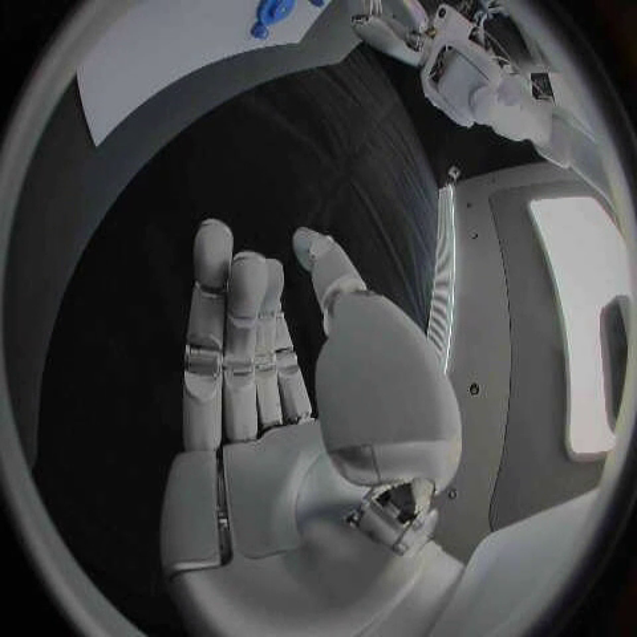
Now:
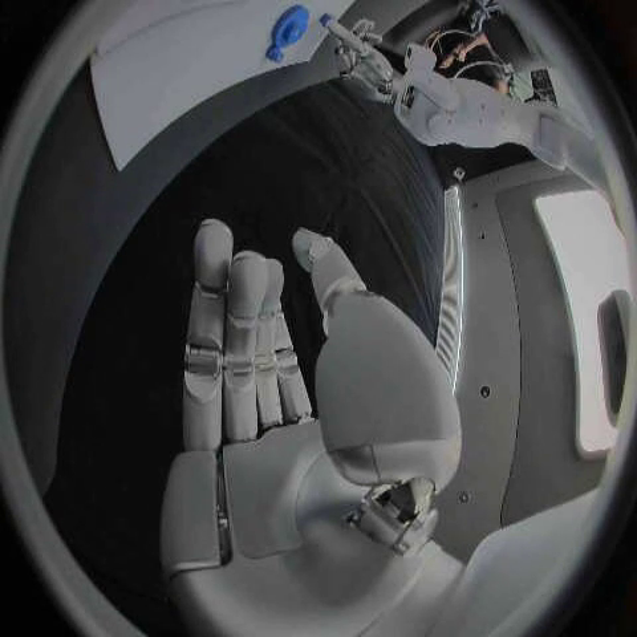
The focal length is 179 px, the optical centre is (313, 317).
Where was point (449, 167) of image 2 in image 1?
[445, 165]
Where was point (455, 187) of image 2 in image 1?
[450, 186]
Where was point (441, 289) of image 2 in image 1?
[432, 287]
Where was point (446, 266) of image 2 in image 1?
[438, 263]
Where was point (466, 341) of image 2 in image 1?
[456, 339]
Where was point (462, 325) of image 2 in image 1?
[452, 323]
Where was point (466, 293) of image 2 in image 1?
[457, 291]
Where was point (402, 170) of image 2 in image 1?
[397, 165]
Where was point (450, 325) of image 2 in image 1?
[440, 323]
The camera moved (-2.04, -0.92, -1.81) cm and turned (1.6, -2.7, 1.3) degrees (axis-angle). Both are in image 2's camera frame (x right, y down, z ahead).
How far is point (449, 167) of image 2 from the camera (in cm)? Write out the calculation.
Match in image 1: (445, 165)
Lens distortion: too large to triangulate
Depth ≈ 180.6 cm
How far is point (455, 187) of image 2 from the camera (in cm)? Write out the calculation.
Match in image 1: (450, 186)
Lens distortion: too large to triangulate
Depth ≈ 186.6 cm
